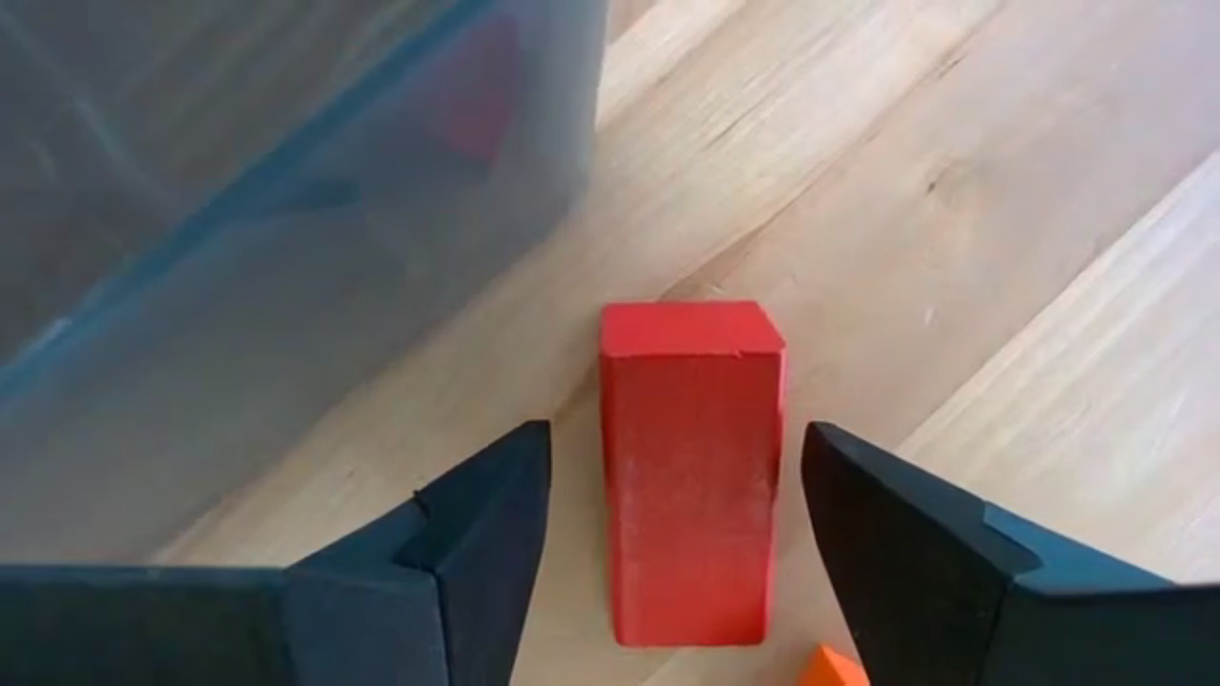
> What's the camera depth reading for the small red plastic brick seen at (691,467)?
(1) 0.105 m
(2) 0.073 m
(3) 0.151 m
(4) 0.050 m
1
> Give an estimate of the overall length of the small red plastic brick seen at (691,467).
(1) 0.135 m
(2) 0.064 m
2
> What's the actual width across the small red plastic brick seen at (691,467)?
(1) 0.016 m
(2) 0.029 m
2
